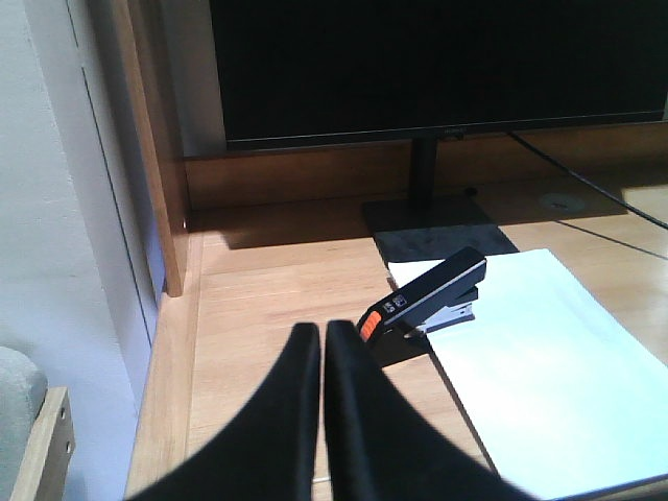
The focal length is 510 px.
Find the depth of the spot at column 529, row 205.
About 781 mm
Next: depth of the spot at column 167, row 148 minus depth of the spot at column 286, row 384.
About 497 mm
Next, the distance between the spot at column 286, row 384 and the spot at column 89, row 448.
About 719 mm
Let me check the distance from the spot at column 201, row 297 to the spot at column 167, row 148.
About 175 mm
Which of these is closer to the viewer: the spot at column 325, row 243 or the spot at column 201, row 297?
The spot at column 201, row 297
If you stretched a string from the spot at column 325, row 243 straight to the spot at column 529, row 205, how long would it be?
About 327 mm
